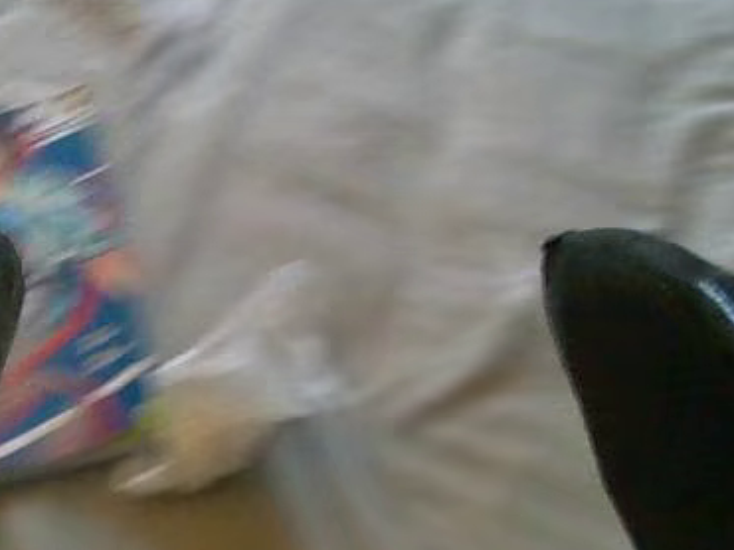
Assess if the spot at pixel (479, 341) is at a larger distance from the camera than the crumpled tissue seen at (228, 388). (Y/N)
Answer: Y
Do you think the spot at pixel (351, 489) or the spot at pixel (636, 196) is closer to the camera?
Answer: The spot at pixel (351, 489)
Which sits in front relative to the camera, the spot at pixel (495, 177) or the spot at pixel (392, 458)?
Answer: The spot at pixel (392, 458)
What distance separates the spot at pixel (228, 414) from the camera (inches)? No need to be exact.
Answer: 11 in
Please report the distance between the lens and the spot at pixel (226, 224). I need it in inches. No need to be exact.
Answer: 15 in
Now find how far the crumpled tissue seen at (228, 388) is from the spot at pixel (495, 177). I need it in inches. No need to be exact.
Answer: 9 in
